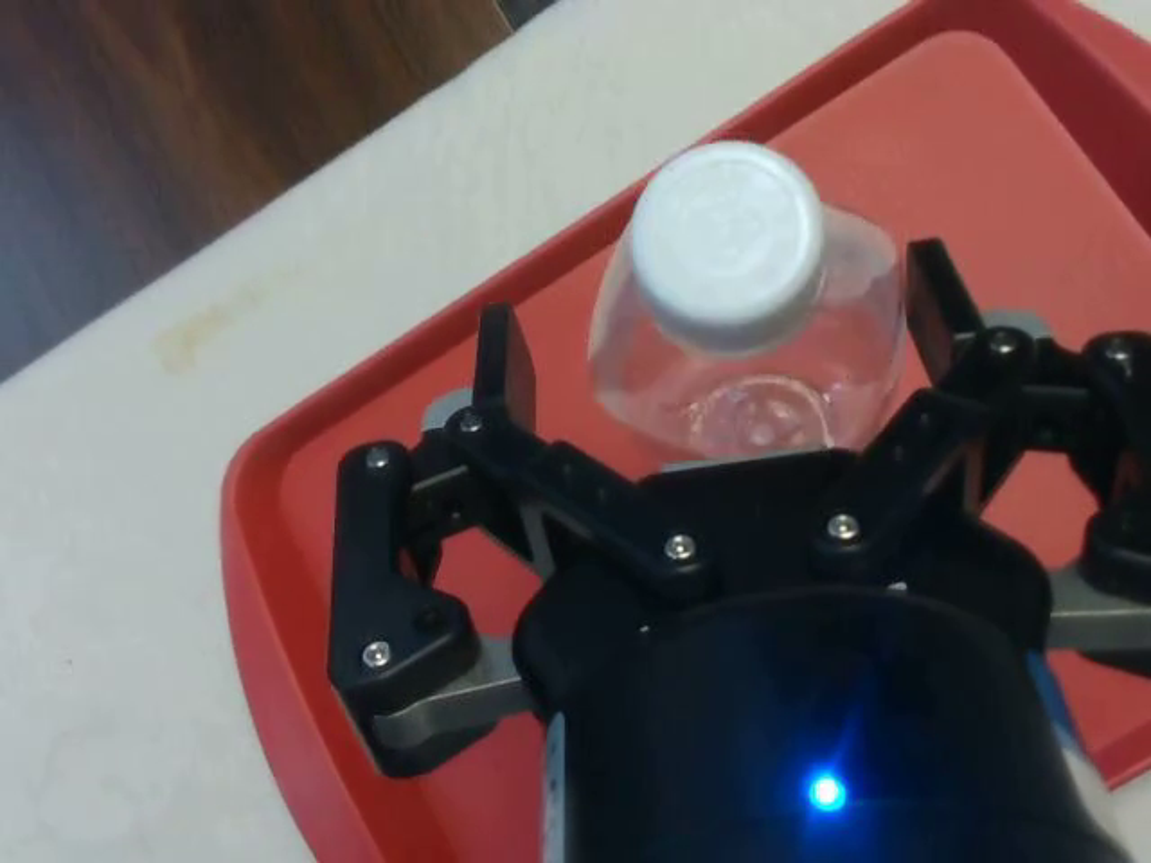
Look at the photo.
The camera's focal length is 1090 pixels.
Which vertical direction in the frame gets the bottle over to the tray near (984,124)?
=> up
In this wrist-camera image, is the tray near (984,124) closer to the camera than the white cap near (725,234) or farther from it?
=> farther
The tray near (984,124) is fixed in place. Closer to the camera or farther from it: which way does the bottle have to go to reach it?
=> farther
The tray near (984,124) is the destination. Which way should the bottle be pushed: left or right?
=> right
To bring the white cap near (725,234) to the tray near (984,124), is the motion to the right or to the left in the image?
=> right
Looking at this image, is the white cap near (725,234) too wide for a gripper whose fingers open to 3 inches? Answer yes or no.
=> no
